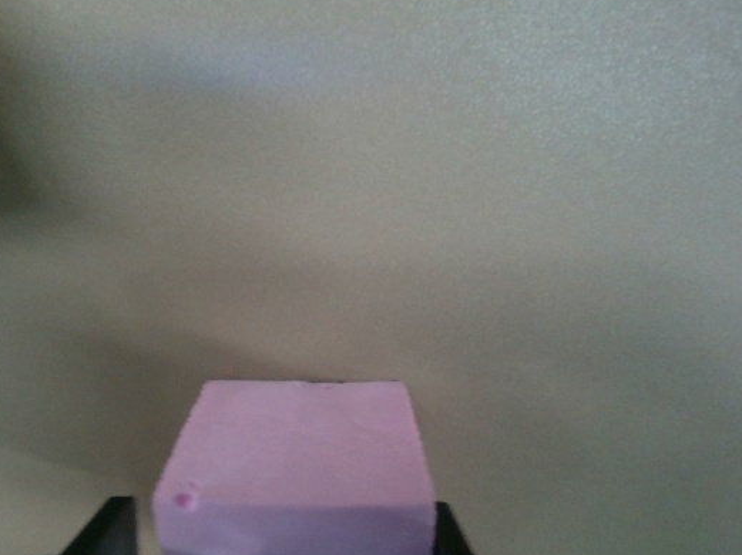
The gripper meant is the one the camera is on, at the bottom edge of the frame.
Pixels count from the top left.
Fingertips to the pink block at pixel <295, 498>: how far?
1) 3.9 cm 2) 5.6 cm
2
